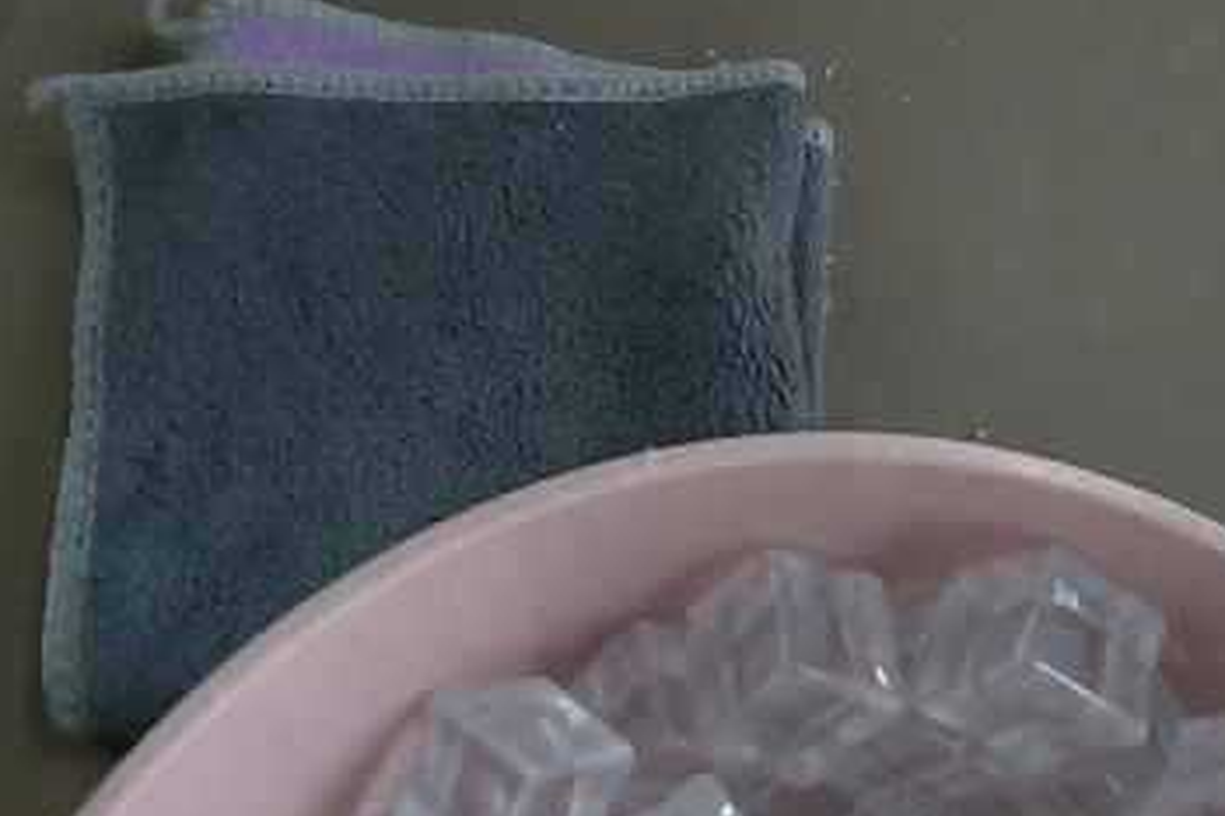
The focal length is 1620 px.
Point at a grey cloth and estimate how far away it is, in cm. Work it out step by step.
Location: (386, 299)
Opposite edges: (71, 403), (817, 394)
Span in pixels = √((817 - 71)² + (403 - 394)²) = 746 px
Physical span ≈ 12.4 cm
Depth = focal length × physical span / span in pixels = 1620 × 12.4 / 746 = 26.9 cm
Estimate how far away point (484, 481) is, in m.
0.273
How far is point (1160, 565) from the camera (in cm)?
20.3
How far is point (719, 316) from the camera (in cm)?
28.1
